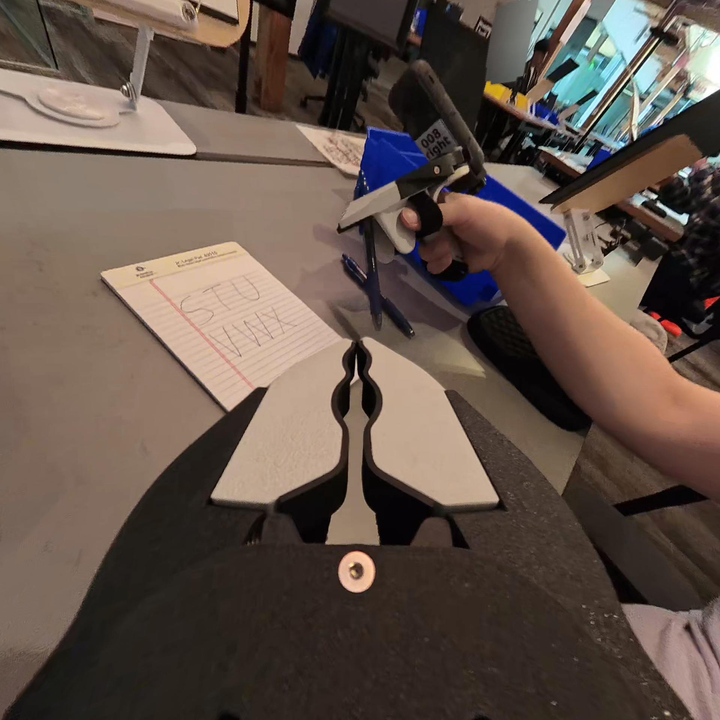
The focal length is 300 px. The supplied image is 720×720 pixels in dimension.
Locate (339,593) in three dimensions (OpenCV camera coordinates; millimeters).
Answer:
(-3, 36, 47)

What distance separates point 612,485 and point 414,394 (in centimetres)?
178.1

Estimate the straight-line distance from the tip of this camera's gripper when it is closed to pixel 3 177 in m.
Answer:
0.374

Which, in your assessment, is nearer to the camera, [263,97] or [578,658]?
[578,658]

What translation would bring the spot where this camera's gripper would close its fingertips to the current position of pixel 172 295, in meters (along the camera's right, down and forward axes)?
(-0.159, -0.047, 0.113)

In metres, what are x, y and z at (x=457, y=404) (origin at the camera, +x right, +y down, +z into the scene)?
(0.029, 0.013, 0.091)

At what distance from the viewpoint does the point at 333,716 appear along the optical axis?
3.6 cm

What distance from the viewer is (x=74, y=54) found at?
199.9 centimetres

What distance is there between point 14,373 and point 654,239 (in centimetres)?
185.4

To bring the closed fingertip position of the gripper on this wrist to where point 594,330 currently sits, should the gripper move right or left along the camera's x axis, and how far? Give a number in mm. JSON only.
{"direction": "right", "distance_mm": 246}

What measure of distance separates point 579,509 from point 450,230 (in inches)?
16.53

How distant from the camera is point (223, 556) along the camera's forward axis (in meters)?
0.051

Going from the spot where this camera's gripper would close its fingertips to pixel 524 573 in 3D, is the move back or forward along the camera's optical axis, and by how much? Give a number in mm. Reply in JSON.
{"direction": "back", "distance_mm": 91}

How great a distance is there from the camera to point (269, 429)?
0.080 metres

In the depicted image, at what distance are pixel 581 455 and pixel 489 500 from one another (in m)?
1.729

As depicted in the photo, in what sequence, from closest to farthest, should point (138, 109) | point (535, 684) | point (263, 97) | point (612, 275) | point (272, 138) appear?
point (535, 684)
point (138, 109)
point (272, 138)
point (612, 275)
point (263, 97)

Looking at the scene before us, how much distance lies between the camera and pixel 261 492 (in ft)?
0.213

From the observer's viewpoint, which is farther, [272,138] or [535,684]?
[272,138]

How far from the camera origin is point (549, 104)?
4.444 m

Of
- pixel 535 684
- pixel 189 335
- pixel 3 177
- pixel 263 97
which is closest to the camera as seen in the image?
pixel 535 684

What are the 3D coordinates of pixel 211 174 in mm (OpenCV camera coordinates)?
(-194, -242, 395)

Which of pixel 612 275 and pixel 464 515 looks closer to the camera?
pixel 464 515

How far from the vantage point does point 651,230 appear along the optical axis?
137.5 cm

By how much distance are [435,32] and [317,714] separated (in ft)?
4.741

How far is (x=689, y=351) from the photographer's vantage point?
152.5 cm

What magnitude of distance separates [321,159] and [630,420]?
615 millimetres

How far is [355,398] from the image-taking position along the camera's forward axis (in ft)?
0.870
